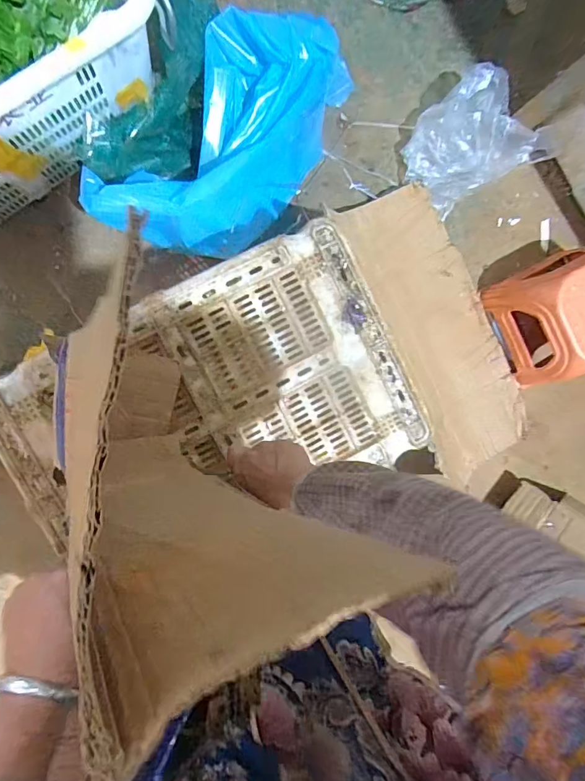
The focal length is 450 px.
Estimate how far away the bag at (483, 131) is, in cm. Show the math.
Edge pixels: (404, 178), (510, 113)
Actual span ≈ 27.1 cm
Span in pixels = √((510 - 404)² + (178 - 113)²) = 124 px
Distance from the camera = focal length · actual span / span in pixels = 450 · 27.1 / 124 = 98.3 cm
